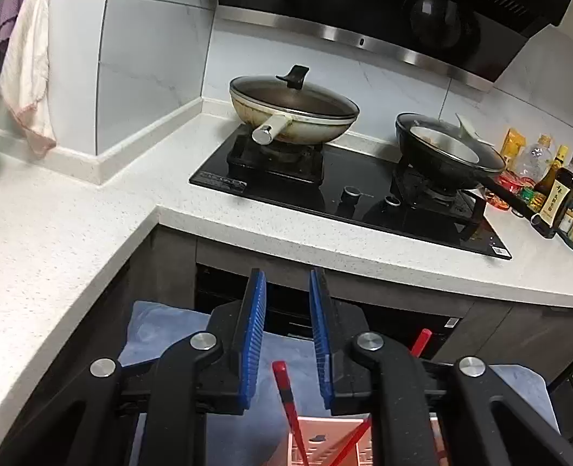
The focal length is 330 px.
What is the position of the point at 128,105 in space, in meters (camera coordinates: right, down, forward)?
(-0.330, -0.255, 0.597)

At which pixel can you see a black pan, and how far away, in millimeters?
[443, 158], 684 millimeters

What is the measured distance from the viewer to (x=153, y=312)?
0.457m

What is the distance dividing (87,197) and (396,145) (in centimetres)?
90.9

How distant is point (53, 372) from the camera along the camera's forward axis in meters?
0.327

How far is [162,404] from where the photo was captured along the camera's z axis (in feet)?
0.202

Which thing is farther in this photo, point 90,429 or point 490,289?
point 490,289

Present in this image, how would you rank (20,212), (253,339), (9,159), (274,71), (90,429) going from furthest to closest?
(274,71) → (9,159) → (20,212) → (253,339) → (90,429)

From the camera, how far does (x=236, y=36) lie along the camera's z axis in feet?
2.983

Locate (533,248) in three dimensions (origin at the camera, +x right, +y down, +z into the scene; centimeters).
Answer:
(69.6, 6.8, 75.6)

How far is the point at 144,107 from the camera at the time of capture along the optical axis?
0.671m

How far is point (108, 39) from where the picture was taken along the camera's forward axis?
1.461 feet

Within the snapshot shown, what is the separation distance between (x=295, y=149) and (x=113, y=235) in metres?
0.494

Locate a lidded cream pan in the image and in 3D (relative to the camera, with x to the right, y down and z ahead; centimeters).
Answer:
(291, 109), at (0.9, -24.7, 64.2)

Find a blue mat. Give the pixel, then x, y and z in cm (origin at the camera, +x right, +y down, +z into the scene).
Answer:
(161, 327), at (-17.1, 13.4, 42.9)

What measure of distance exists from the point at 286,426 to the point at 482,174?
642 millimetres

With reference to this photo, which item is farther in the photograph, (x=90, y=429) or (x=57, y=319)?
(x=57, y=319)

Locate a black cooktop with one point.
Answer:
(339, 191)

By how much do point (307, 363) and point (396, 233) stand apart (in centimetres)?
34.7

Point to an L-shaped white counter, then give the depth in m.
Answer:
(31,251), 0.388 m

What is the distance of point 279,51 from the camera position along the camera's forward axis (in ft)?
3.032

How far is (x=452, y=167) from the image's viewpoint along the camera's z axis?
0.686 metres
